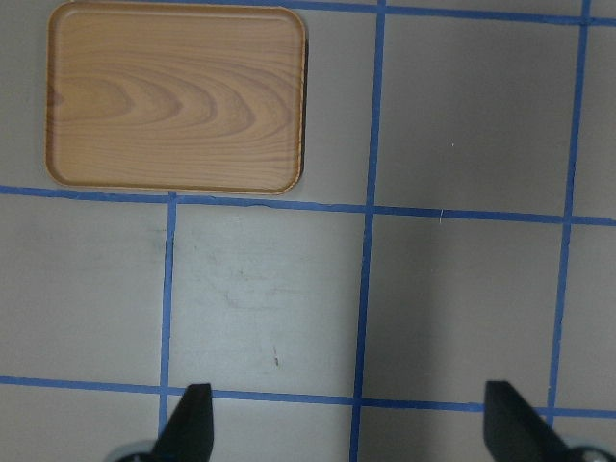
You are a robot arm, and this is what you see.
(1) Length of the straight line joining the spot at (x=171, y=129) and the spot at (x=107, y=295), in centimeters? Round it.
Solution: Approximately 22 centimetres
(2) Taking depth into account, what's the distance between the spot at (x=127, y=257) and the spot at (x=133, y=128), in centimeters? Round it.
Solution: Approximately 16 centimetres
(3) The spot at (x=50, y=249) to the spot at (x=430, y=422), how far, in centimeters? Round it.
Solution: Approximately 51 centimetres
